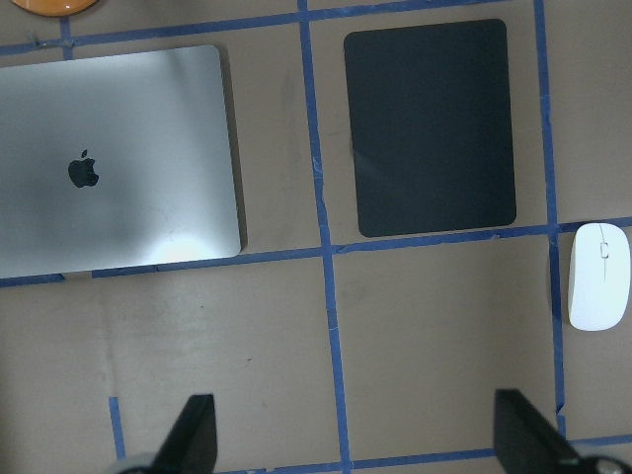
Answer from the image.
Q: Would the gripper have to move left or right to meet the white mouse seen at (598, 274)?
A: Right
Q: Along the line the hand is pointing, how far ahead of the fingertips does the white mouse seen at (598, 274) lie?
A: 12.1 inches
